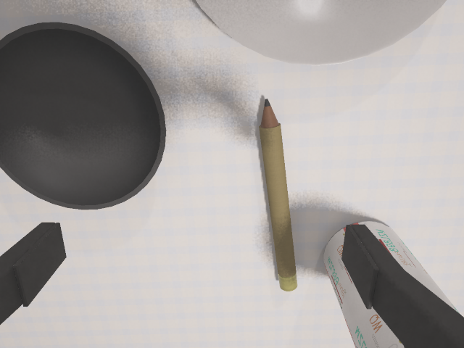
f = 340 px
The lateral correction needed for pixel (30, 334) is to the left.
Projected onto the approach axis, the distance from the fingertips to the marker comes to 8.7 cm.
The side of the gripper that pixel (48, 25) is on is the left.
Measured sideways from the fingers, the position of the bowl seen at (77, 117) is 8.2 cm left.
